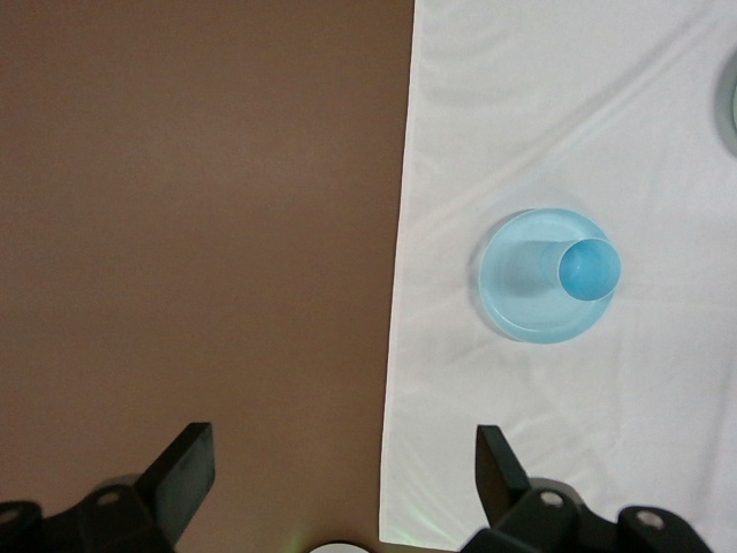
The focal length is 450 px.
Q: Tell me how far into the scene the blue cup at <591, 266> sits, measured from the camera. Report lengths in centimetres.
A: 55.4
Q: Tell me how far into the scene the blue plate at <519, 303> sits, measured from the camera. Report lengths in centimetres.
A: 61.2
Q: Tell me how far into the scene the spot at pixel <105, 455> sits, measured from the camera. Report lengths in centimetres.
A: 67.1
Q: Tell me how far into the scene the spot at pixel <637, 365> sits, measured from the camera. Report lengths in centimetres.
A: 62.6
